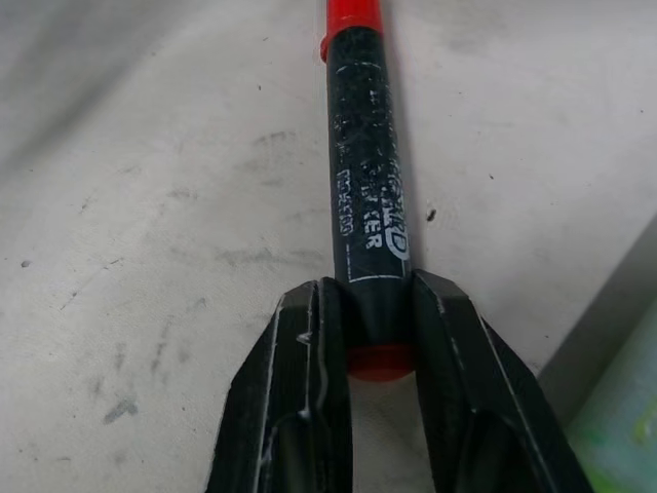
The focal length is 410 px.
Q: For point (139, 247) and point (628, 394), how much farther from the camera is the first? Use centimetres.
A: 2.9
Q: What's the range from the camera to the point at (616, 410)? Use centimetres.
A: 8.3
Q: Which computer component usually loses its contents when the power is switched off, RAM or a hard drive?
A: RAM
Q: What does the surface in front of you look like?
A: It is a pale grey or whitish flat surface with dark smudges and specks on it.
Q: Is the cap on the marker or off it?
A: The red cap appears to be on the marker.
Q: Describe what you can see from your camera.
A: Two black gripper jaws reach in from the bottom of the view, on either side of the end of a black marker with a red cap and a red end. The marker lies on a pale, scuffed surface. Part of a pale greenish object shows at the lower right.
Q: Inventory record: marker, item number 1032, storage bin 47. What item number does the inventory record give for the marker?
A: The marker's item number is 1032.
Q: Does the gap between the lens and point (64, 393) exceed 6.5 centimetres?
A: yes
